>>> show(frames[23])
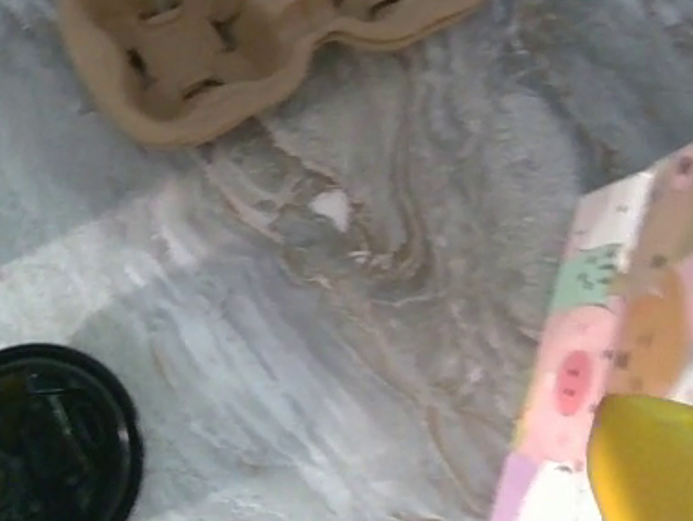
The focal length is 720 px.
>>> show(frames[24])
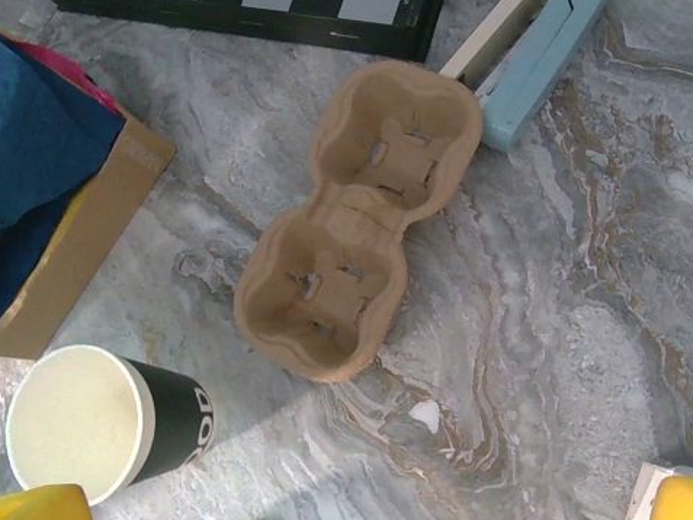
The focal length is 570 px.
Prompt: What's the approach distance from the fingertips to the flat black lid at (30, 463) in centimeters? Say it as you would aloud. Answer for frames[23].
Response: Fifteen centimetres

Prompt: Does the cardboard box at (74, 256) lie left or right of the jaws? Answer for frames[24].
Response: Left

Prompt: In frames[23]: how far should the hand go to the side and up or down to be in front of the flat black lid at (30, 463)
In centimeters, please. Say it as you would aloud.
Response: Nine centimetres left, seventeen centimetres down

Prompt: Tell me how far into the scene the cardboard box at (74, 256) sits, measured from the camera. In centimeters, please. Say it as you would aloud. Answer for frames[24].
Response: Forty-three centimetres

